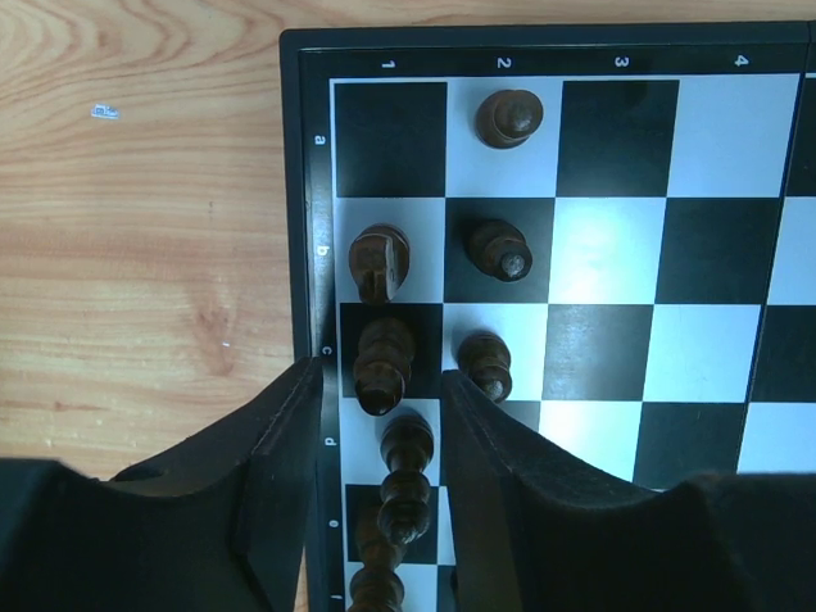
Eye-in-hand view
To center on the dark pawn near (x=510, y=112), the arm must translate right.
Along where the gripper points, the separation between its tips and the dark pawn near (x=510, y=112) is 4 cm.
